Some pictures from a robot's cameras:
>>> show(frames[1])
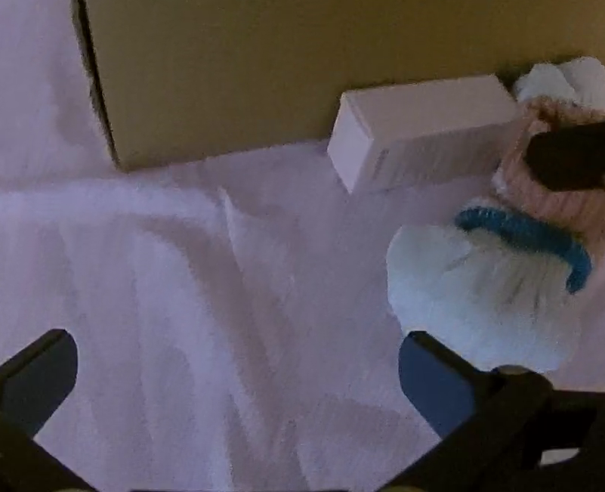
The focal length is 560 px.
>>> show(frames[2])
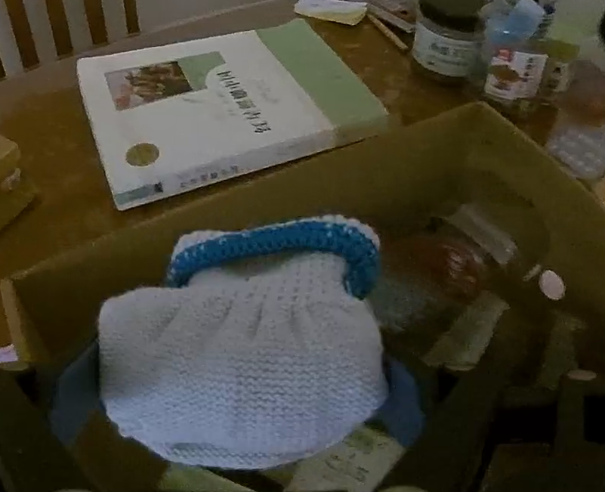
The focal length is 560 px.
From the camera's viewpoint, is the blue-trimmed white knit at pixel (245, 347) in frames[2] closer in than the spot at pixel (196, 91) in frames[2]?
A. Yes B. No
A
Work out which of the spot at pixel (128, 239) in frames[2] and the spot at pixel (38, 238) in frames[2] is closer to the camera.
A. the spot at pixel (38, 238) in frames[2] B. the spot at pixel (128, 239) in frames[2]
B
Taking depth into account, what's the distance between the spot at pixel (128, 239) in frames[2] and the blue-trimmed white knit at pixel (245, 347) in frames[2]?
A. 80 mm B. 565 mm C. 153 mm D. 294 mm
C
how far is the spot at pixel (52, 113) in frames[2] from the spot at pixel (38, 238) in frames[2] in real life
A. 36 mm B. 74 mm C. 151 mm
C
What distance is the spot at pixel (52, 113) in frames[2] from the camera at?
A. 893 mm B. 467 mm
B
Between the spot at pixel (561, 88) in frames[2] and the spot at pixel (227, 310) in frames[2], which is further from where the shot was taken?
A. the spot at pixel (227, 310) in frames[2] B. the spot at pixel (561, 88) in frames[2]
B
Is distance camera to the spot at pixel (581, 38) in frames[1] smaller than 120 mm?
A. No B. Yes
A
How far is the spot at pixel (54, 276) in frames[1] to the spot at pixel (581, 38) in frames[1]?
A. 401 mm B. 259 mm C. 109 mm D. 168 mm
B
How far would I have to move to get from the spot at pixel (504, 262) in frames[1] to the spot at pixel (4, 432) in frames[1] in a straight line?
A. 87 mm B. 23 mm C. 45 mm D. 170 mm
D
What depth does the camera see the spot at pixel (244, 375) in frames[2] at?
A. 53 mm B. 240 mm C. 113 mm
C
